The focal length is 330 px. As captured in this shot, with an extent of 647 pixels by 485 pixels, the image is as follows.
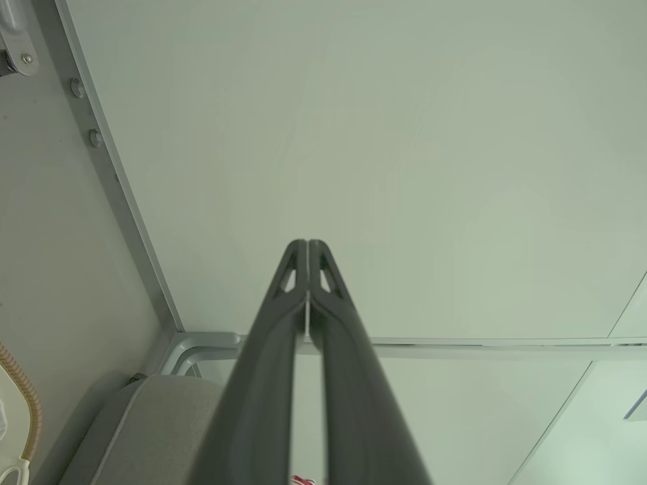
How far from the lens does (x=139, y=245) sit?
31.73 inches

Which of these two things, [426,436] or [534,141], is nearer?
[534,141]

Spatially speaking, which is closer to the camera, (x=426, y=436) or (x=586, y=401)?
(x=586, y=401)

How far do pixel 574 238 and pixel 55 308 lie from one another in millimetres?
982

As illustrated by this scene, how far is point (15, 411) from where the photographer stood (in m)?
0.353

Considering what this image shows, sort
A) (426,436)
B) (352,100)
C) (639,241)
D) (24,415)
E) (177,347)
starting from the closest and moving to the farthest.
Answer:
1. (24,415)
2. (352,100)
3. (639,241)
4. (177,347)
5. (426,436)

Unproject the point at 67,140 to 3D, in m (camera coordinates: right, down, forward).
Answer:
(-0.484, -0.194, 0.570)

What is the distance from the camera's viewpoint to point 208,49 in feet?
1.660

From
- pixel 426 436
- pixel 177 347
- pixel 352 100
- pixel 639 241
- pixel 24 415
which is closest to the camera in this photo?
pixel 24 415

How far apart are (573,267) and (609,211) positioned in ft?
0.436

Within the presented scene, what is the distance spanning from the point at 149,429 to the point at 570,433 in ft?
3.795

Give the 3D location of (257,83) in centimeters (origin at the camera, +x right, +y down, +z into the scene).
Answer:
(-11.1, -26.8, 53.6)

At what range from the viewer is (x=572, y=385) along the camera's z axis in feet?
2.928

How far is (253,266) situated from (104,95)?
0.446 metres

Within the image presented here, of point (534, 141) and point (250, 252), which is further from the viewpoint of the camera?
point (250, 252)

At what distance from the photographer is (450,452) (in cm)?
110.8

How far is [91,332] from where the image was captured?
2.095 feet

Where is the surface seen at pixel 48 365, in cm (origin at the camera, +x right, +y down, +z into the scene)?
(-48.1, 21.8, 53.2)

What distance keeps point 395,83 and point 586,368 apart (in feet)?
2.754

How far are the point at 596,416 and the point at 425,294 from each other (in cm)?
67.5

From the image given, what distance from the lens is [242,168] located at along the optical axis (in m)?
0.619

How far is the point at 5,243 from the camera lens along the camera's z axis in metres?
0.454

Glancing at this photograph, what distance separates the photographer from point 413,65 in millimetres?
513
